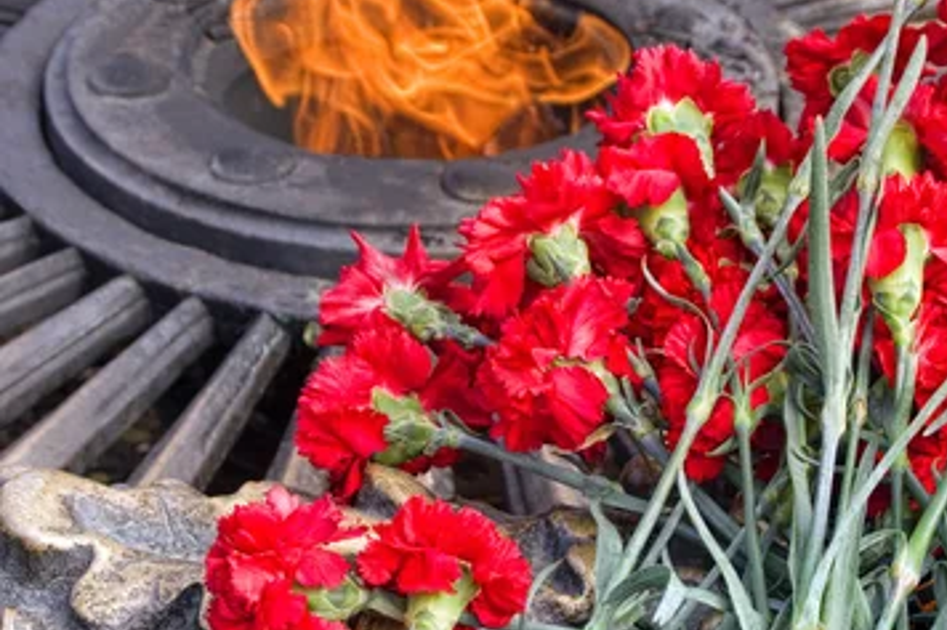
What's the depth to the flame burner near (240, 150)? Reply in plain English.
Answer: Roughly 171.0cm from the viewpoint.
What's the depth to the red carnation near (692, 112)? Reply in plain English.
Answer: Roughly 110.0cm from the viewpoint.
What's the depth to the surface at (163, 219)? Reply in plain English.
Answer: Roughly 166.5cm from the viewpoint.
What's the depth to the surface at (945, 280)? Reply in plain English.
Answer: Roughly 103.6cm from the viewpoint.
What's the depth to the green leaf near (740, 607)? Reply in plain English.
Answer: Roughly 93.3cm from the viewpoint.
